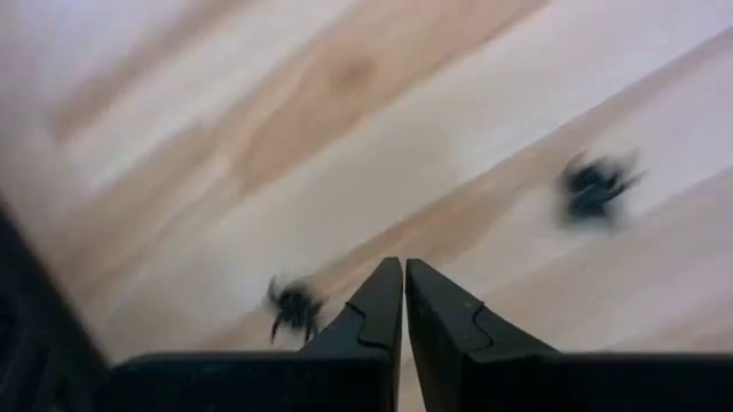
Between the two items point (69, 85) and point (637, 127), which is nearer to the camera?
point (637, 127)

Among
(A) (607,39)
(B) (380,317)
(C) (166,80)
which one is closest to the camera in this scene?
(B) (380,317)

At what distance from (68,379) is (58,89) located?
0.138m

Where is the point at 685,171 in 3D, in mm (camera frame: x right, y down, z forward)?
(123, -15, 143)

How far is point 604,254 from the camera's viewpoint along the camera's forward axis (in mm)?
151

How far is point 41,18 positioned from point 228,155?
0.109 meters

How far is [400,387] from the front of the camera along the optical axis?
17.0 cm

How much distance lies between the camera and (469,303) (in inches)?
2.96

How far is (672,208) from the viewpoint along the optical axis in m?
0.145

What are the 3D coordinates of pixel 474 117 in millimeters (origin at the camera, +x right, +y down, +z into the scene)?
(43, -38, 151)

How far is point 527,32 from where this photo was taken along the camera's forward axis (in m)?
0.144

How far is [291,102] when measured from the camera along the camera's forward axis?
6.32 inches

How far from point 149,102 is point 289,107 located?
0.067 metres

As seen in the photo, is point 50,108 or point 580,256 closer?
point 580,256

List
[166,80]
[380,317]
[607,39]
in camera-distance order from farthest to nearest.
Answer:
[166,80] > [607,39] > [380,317]

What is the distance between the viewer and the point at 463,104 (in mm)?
151

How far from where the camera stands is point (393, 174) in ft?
0.520

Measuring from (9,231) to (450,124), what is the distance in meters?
0.218

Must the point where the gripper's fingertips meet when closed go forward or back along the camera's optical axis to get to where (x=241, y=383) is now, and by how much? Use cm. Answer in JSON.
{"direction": "back", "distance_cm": 7.4}

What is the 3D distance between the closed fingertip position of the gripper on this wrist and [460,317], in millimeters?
41

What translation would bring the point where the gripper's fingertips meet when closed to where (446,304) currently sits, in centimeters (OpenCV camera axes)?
(0.5, 0.0, -3.4)

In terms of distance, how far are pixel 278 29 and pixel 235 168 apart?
0.208 feet

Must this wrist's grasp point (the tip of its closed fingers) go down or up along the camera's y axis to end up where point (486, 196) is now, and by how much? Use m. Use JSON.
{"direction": "up", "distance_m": 0.024}

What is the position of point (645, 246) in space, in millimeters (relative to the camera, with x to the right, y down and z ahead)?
(111, 15, 148)

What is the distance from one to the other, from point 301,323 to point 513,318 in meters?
0.095

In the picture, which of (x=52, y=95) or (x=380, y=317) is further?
(x=52, y=95)

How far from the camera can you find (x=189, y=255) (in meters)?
0.177
